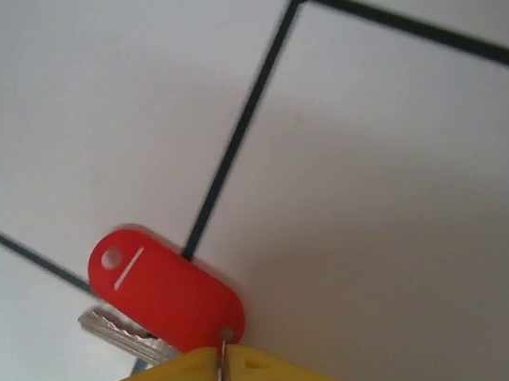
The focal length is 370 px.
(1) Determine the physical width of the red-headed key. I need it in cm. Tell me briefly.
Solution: About 2.3 centimetres across.
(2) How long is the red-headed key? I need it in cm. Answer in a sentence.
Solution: It comes to about 5.1 centimetres.
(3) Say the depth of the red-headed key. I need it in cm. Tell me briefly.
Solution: Around 10.5 centimetres.
